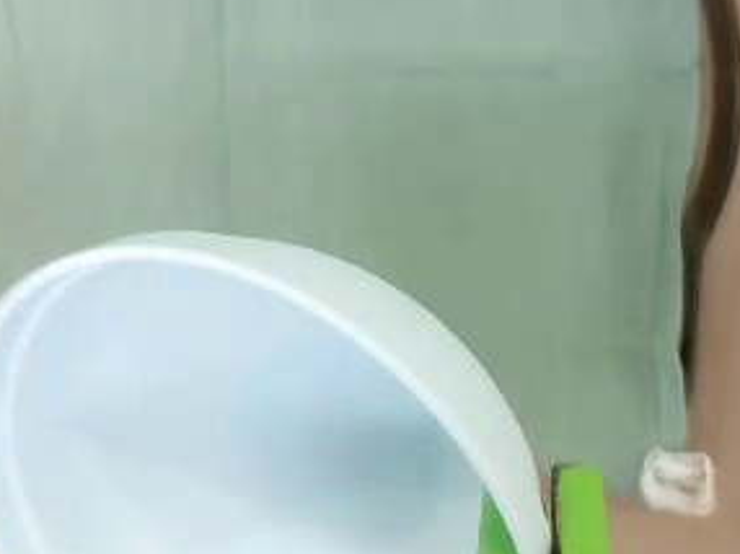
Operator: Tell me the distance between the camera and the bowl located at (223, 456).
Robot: Looks like 18 centimetres.
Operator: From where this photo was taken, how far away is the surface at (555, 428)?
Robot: Roughly 37 centimetres from the viewpoint.
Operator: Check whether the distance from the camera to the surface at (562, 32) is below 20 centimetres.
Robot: No
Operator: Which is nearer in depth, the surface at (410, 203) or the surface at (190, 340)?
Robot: I'd say the surface at (190, 340).
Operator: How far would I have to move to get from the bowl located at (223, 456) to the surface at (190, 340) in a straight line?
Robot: I get 3 centimetres.
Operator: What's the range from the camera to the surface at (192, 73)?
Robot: Close to 39 centimetres.
